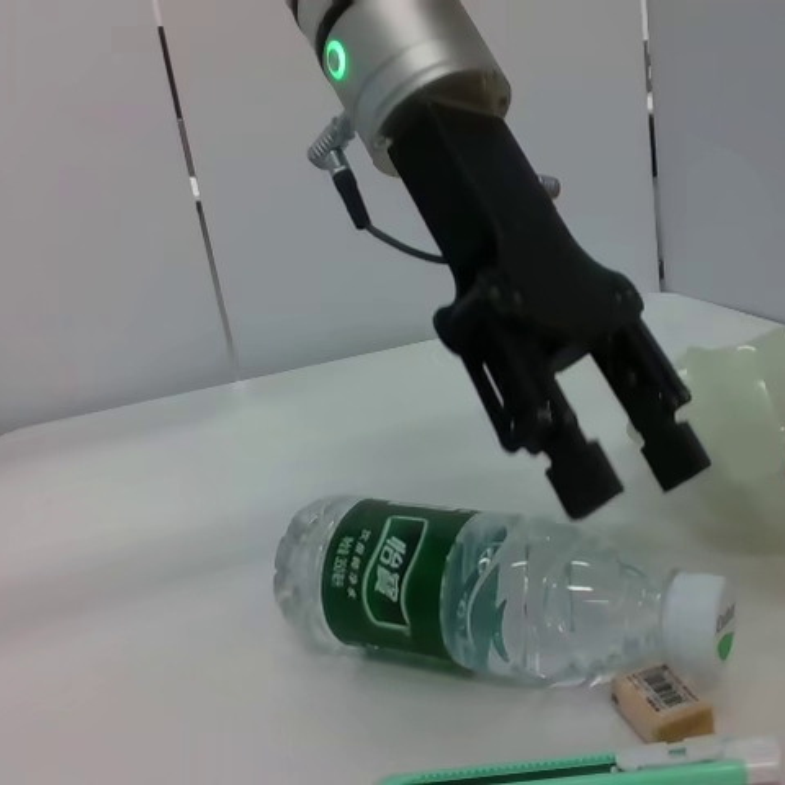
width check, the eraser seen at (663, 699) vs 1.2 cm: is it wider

Yes.

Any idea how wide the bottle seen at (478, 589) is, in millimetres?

61 mm.

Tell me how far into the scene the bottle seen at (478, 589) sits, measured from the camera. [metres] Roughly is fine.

0.36 m.

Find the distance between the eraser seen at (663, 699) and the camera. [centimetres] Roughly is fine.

33 cm.

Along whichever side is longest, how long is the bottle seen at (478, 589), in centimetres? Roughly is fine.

18 cm.

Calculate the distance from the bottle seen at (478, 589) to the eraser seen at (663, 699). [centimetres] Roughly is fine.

7 cm.

